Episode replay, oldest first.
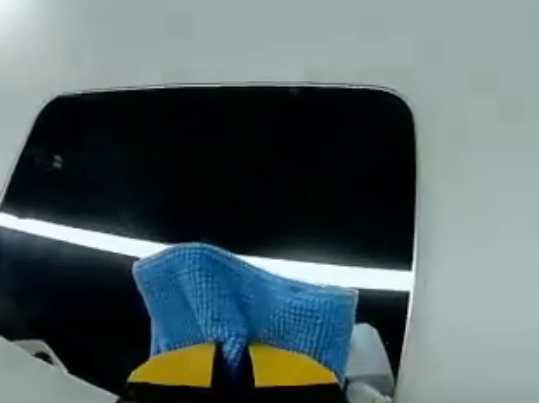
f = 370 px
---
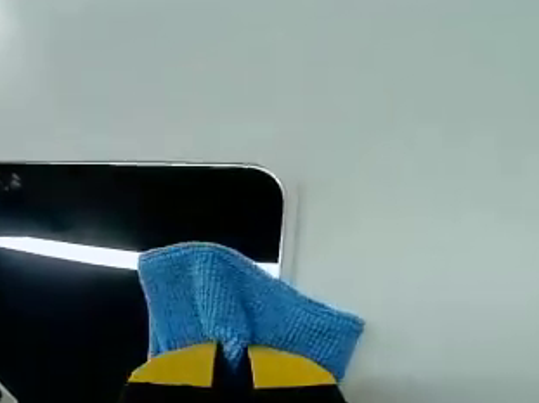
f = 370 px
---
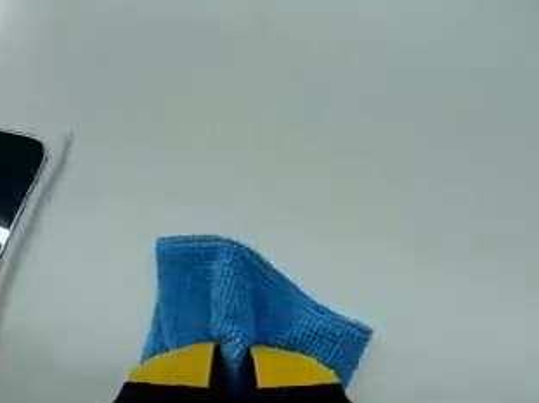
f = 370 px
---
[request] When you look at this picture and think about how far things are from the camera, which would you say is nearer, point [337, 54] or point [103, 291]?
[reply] It's point [103, 291].
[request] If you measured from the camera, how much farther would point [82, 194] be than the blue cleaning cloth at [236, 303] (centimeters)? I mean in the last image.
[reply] by 3.3 cm
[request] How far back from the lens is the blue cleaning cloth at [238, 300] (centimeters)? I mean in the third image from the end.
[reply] Roughly 11.3 cm.
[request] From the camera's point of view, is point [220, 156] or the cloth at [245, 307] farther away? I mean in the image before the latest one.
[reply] Farther: point [220, 156]
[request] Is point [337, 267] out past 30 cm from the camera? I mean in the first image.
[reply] nope
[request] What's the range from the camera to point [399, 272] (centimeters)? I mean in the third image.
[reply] That's 14.5 cm.
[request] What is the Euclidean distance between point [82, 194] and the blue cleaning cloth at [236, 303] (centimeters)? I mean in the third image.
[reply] roughly 8.7 cm
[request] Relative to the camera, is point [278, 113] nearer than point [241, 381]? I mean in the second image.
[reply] nope
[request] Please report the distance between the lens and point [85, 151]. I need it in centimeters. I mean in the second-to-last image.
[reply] Looks like 17.7 cm.
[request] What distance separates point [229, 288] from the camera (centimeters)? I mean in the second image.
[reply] Its depth is about 11.4 cm.
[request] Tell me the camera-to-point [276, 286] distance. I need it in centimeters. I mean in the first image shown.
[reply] Point [276, 286] sits about 11.4 cm away.
